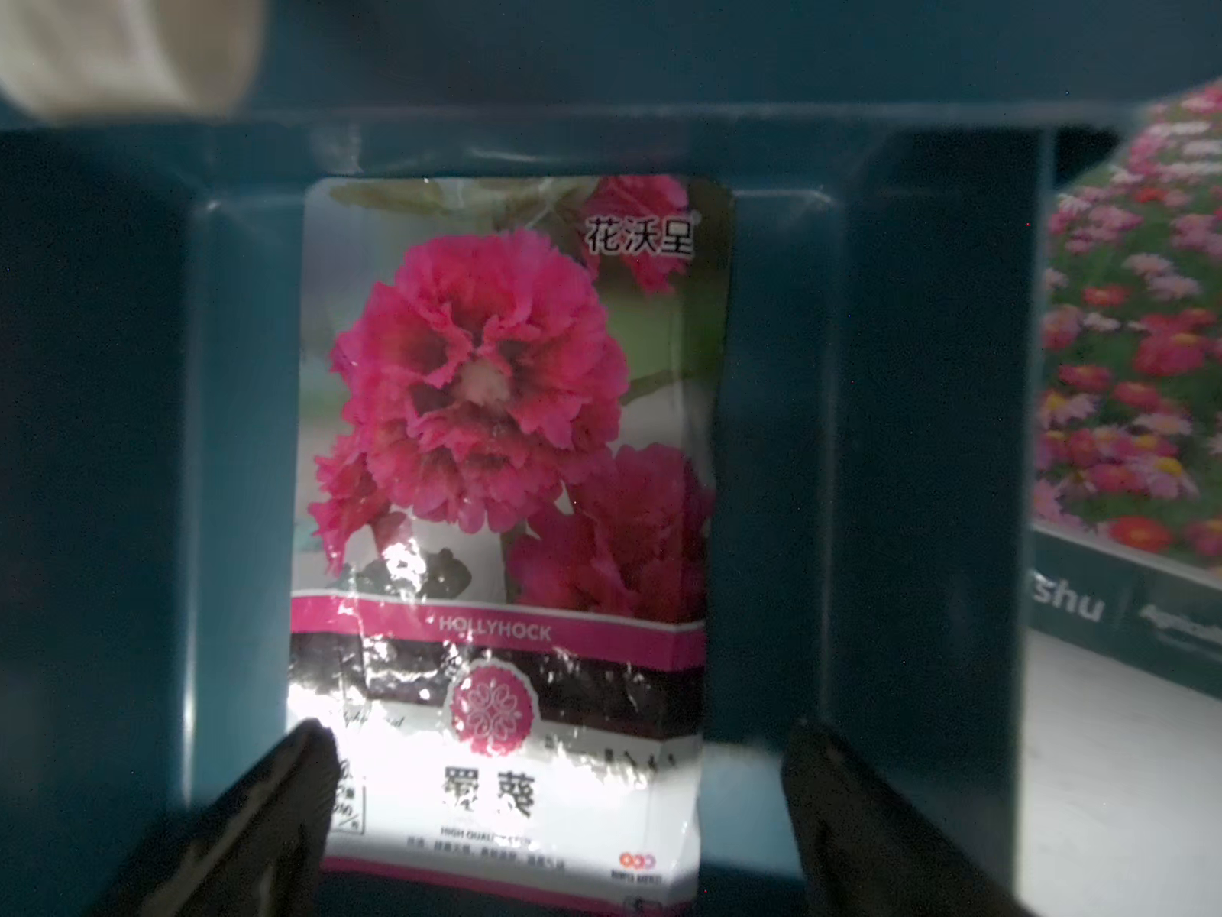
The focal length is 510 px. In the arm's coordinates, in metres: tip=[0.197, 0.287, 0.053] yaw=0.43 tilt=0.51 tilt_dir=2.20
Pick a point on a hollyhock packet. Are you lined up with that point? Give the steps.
Hollyhock packet: at (501, 445)
Spot straight below the gripper: (565, 671)
Offset right in the image ≈ -0.017 m
Offset up in the image ≈ 0.055 m
Image right, in the arm's axes = (cos(yaw), sin(yaw)) = (cos(0.43), sin(0.43)) = (0.909, 0.417)
Image up, in the arm's axes = (-sin(yaw), cos(yaw)) = (-0.417, 0.909)
Move = offset right × image right + offset up × image up = -0.017 × (0.909, 0.417) + 0.055 × (-0.417, 0.909) = (-0.038, 0.043) m
New position = tip + move = (0.197, 0.287) + (-0.038, 0.043) = (0.159, 0.330) m
Length of the move = √((-0.038)² + 0.043²) = 0.057 m
Lined up (within 0.02 m)? 0.057 ≥ 0.02, so no
